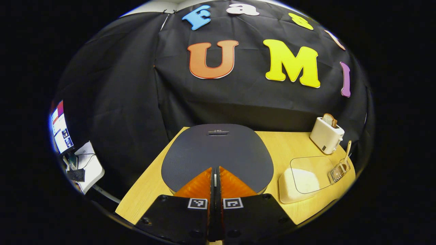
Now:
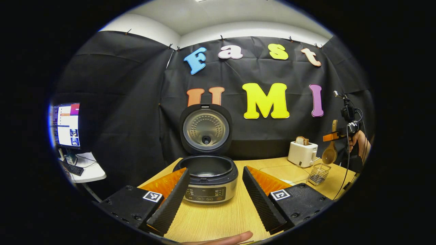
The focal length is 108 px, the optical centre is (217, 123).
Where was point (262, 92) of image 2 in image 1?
[289, 52]
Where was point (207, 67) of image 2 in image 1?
[213, 22]
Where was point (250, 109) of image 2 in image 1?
[275, 68]
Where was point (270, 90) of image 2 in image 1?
[299, 52]
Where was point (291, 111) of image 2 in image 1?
[321, 82]
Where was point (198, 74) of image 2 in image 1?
[201, 29]
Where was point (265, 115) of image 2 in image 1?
[292, 79]
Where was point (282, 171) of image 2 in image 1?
[305, 155]
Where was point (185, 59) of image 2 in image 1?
[184, 18]
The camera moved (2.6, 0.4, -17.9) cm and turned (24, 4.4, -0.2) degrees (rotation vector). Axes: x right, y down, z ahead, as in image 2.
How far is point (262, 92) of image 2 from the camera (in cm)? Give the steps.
Same point in image 1: (289, 52)
Lens distortion: too large to triangulate
Depth ≈ 69.0 cm
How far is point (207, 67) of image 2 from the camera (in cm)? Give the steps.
Same point in image 1: (213, 22)
Lens distortion: too large to triangulate
Depth ≈ 82.9 cm
